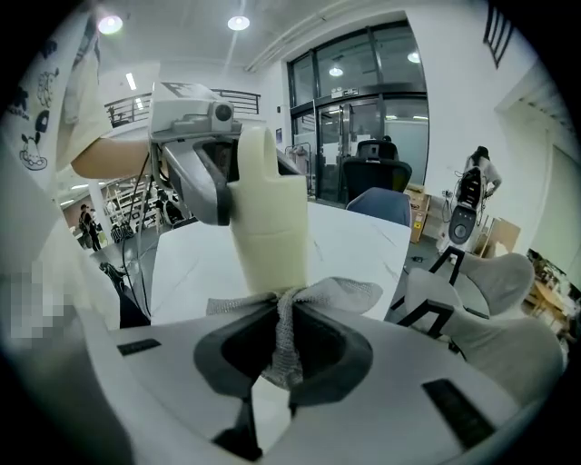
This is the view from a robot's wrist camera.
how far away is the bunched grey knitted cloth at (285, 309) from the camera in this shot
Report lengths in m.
It's roughly 0.094 m from the lens.
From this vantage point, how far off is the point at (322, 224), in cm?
46.4 cm, roughly.
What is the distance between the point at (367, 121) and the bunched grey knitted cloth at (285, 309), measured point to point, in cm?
About 361.2 cm.
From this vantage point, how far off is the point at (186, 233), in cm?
The depth is 44.9 cm.
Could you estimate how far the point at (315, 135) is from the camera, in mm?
About 3077 mm from the camera.
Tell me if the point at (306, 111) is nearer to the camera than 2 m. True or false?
False.
